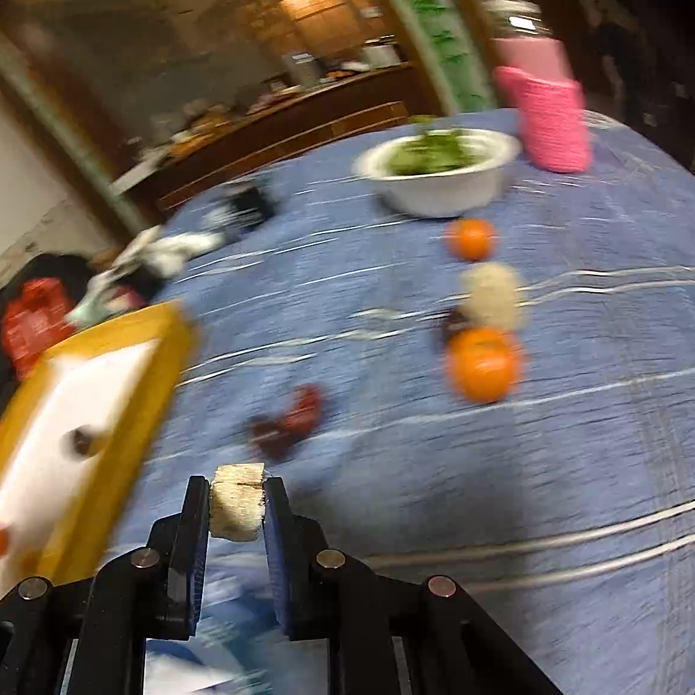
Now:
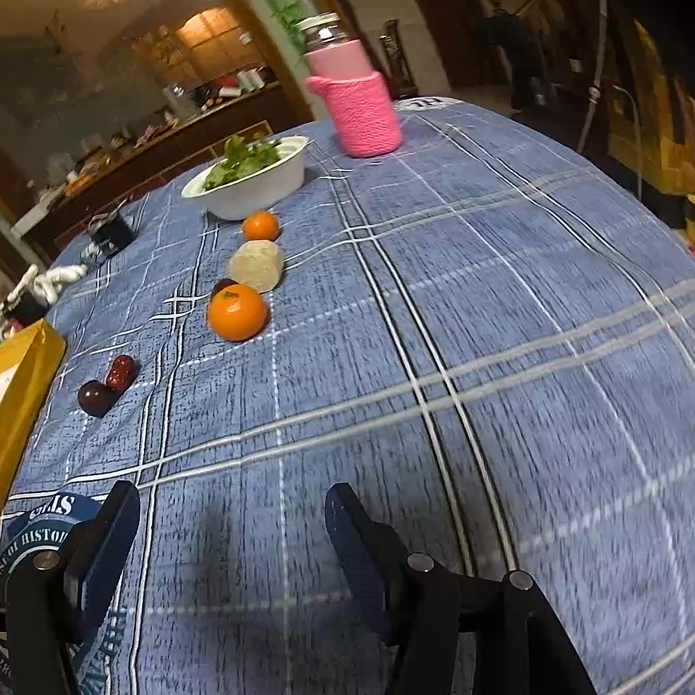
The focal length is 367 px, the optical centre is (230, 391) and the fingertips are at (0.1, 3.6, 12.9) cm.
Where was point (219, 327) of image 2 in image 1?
[467, 384]
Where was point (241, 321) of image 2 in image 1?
[494, 380]
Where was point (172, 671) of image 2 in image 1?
out of view
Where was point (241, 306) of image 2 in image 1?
[494, 361]
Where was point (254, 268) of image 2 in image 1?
[500, 303]
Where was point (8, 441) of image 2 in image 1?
[121, 464]
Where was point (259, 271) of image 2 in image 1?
[502, 308]
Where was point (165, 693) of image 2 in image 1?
out of view
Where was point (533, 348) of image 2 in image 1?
out of view
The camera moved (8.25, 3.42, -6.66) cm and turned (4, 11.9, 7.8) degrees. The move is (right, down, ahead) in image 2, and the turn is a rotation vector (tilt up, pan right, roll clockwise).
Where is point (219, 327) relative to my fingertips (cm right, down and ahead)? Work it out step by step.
Match in image 1: (467, 384)
Lens distortion: too large to triangulate
Depth by eye ≈ 22.6 cm
Right of the camera = (x − centre x) × depth / focal length = (219 − 230) × 22.6 / 367 = -0.7 cm
Down from the camera = (y − centre y) × depth / focal length = (327 − 391) × 22.6 / 367 = -3.9 cm
From the fingertips = (right, down, depth) − fingertips = (-0.7, -3.9, 22.6) − (0.1, 3.6, 12.9) = (-0.8, -7.5, 9.7) cm
Between the fingers? no
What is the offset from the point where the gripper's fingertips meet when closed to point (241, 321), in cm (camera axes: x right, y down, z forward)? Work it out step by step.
Match in image 1: (494, 380)
Lens distortion: too large to triangulate
Depth by eye ≈ 21.9 cm
Right of the camera = (x − centre x) × depth / focal length = (241 − 230) × 21.9 / 367 = 0.7 cm
Down from the camera = (y − centre y) × depth / focal length = (321 − 391) × 21.9 / 367 = -4.2 cm
From the fingertips = (right, down, depth) − fingertips = (0.7, -4.2, 21.9) − (0.1, 3.6, 12.9) = (0.6, -7.8, 9.0) cm
Between the fingers? no
